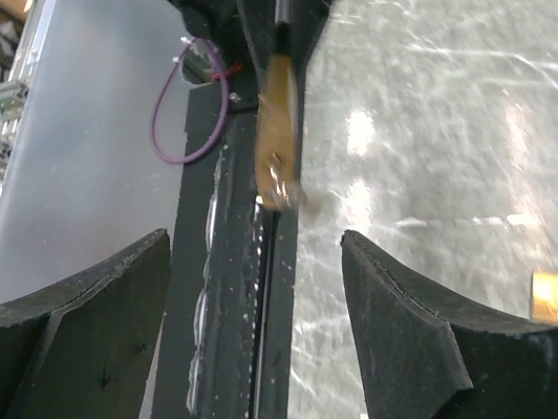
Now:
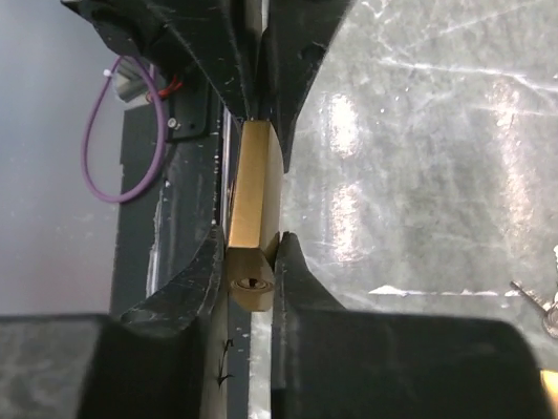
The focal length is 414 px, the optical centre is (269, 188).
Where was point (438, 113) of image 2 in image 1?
[455, 86]
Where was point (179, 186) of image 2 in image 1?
[236, 148]
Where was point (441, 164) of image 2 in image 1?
[456, 124]
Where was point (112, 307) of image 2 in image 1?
[175, 246]
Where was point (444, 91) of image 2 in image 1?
[460, 69]
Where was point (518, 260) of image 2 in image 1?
[518, 194]
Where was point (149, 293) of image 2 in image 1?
[208, 233]
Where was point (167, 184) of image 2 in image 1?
[225, 147]
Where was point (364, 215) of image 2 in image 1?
[393, 165]
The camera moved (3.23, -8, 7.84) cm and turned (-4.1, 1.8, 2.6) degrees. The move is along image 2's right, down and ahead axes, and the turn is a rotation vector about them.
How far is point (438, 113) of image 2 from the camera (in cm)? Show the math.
Same point in image 1: (455, 86)
Lens distortion: small
With the camera's turn undone = (455, 86) rotated by (4.1, -1.8, -2.6) degrees = (438, 47)
Parallax in y = 47 - 113 = -66 px
Pixels from centre = 47 - 188 = -141 px
Depth = (focal length × move down - pixels from centre × move ahead) / parallax = (414 × (-8) - (-141) × 7.84) / (-66) = (-3312 - (-1105.44)) / (-66) = -2206.56 / (-66) = 33.4 cm
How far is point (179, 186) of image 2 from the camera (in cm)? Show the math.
Same point in image 1: (236, 148)
Lens distortion: small
With the camera's turn undone = (236, 148) rotated by (4.1, -1.8, -2.6) degrees = (220, 120)
Parallax in y = 120 - 186 = -66 px
Pixels from centre = 120 - 188 = -68 px
Depth = (focal length × move down - pixels from centre × move ahead) / parallax = (414 × (-8) - (-68) × 7.84) / (-66) = (-3312 - (-533.12)) / (-66) = -2778.88 / (-66) = 42.1 cm
